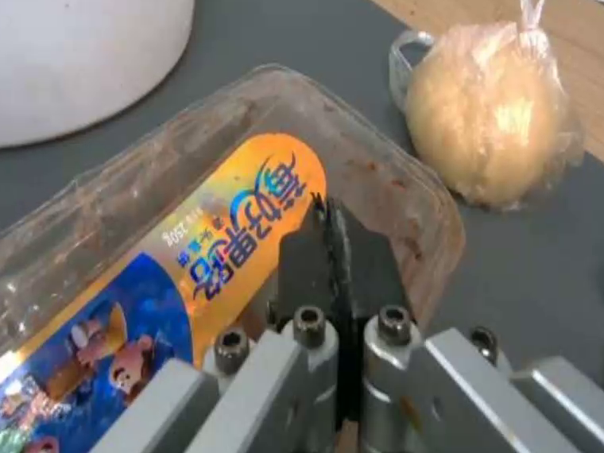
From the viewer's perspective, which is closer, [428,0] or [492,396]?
[492,396]

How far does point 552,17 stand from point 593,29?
1.49 inches

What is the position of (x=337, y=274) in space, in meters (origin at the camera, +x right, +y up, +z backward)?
(0.010, -0.010, -0.112)

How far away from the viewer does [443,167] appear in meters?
0.196

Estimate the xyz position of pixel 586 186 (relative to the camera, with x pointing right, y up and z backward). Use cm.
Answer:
(16.6, 1.8, -22.7)

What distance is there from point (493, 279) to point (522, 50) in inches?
3.13

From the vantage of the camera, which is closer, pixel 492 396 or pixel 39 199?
pixel 492 396

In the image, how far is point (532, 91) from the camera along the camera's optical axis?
0.178 meters

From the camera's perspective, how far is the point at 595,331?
0.176 metres

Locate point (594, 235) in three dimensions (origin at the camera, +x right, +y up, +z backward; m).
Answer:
(0.154, -0.004, -0.207)

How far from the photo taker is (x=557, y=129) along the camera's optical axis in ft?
0.605

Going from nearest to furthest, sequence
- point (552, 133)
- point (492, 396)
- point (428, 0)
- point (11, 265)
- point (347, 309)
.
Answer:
point (492, 396), point (347, 309), point (11, 265), point (552, 133), point (428, 0)

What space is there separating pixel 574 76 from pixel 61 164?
0.358 metres

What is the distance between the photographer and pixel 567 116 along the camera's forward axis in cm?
18.4

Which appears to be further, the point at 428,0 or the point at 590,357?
the point at 428,0

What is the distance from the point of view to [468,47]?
0.588 feet

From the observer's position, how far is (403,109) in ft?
0.778

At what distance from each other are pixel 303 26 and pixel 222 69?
0.246ft

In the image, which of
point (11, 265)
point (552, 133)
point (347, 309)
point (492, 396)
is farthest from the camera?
point (552, 133)

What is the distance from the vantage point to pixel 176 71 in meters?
0.230

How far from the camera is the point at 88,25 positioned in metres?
0.164

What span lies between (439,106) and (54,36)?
17.3cm
